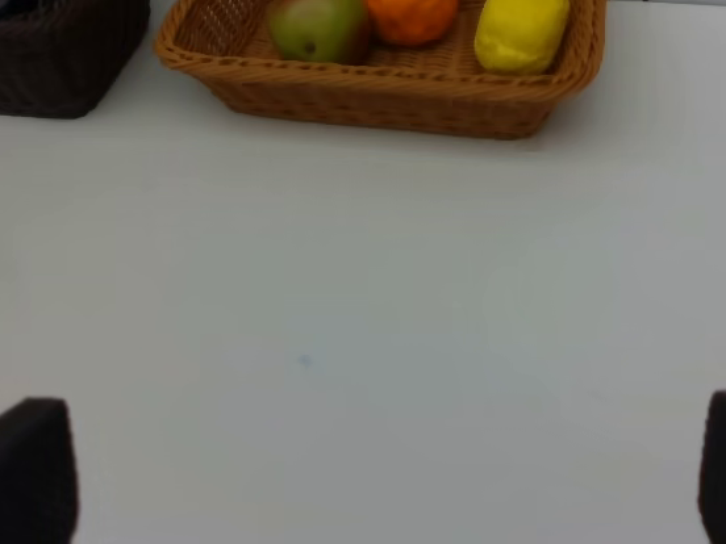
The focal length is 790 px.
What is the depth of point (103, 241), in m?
0.52
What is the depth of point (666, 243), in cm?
47.5
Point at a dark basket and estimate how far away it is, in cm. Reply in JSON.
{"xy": [48, 61], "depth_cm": 53.8}
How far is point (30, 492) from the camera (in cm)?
10.5
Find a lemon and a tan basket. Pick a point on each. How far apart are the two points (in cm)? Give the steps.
Lemon: pixel (521, 25), depth ≈ 52.6 cm
Tan basket: pixel (428, 90), depth ≈ 48.8 cm
Gap across the image ≈ 8.1 cm
Depth gap = 52.6 - 48.8 = 3.8 cm
Total distance = √(gap across the image² + depth gap²) = √(8.1² + 3.8²) = 8.9 cm
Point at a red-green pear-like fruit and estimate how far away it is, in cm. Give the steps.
Pixel: (320, 24)
Edges: (268, 15), (368, 20)
Apparent span = √((368 - 268)² + (20 - 15)²) = 100 px
Physical span ≈ 7.1 cm
Distance = focal length × physical span / apparent span = 790 × 7.1 / 100 = 56.1 cm
